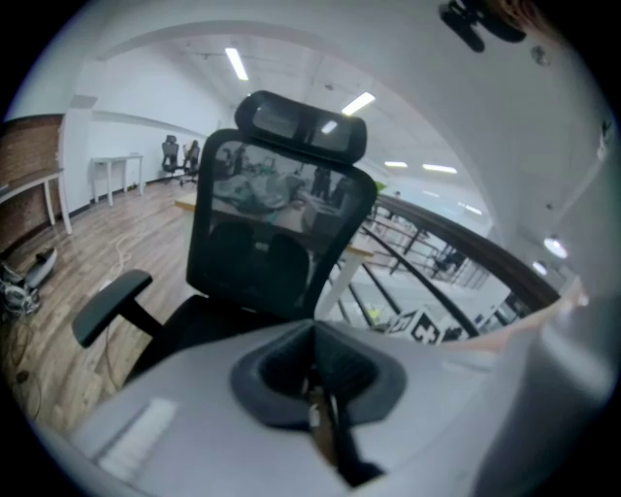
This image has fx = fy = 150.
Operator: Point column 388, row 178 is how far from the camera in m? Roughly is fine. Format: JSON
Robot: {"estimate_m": 5.4}
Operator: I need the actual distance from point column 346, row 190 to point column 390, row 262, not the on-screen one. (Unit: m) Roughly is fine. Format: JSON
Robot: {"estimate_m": 2.2}
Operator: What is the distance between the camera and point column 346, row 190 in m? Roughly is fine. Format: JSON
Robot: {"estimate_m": 0.4}
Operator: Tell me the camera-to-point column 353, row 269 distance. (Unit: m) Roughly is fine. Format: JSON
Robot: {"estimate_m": 0.7}
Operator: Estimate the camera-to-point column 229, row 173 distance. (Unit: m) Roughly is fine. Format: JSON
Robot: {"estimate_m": 0.3}
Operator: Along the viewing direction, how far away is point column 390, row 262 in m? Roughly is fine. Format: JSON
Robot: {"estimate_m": 2.2}
